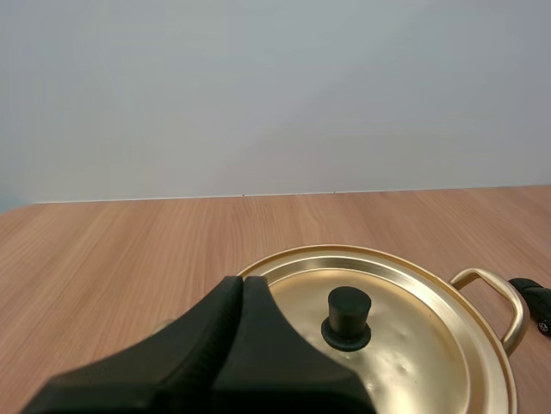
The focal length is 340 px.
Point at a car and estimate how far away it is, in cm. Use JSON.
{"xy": [536, 295], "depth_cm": 29.1}
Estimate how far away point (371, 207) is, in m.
0.47
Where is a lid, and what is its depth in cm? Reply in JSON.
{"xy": [431, 358], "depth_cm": 18.0}
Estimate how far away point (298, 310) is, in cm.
21.6
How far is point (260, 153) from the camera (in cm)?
47.0
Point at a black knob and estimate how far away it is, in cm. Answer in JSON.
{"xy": [345, 329], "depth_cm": 17.5}
